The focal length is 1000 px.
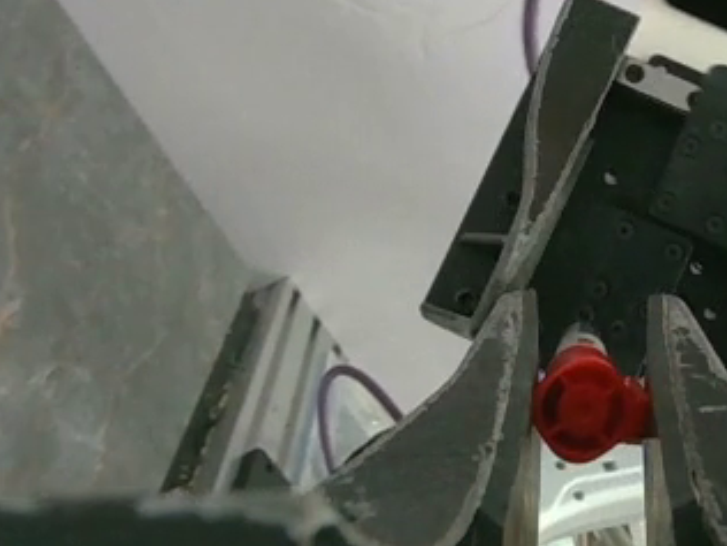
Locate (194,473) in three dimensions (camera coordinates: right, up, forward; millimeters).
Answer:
(-87, -108, 589)

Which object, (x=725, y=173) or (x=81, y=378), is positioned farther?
(x=81, y=378)

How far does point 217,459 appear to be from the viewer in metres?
0.615

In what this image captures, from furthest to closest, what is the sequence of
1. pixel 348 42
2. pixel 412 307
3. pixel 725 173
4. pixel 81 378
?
1. pixel 412 307
2. pixel 348 42
3. pixel 81 378
4. pixel 725 173

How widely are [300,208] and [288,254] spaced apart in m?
0.041

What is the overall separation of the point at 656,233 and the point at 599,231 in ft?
0.053

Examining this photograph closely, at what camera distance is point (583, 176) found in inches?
10.82

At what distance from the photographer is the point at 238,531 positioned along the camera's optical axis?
0.039 metres

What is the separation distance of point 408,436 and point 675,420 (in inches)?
1.02

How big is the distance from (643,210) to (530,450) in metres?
0.192

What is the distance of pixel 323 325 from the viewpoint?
83.9cm

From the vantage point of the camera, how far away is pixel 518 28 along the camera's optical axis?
2.318 feet

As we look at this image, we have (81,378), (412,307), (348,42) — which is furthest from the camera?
(412,307)

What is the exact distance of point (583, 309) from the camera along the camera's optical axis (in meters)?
0.266

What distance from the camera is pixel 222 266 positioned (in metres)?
0.733

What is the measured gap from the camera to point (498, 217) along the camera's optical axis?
0.899 feet

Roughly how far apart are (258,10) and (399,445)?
65.6 cm

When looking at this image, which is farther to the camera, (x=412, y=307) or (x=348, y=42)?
(x=412, y=307)

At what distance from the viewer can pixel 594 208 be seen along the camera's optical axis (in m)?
0.272

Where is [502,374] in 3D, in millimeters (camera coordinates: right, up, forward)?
(16, -11, 112)

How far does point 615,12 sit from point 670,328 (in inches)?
6.48

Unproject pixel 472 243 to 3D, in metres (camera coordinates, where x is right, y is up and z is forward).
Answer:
(0.030, 0.008, 0.272)

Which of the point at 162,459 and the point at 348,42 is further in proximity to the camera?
the point at 348,42
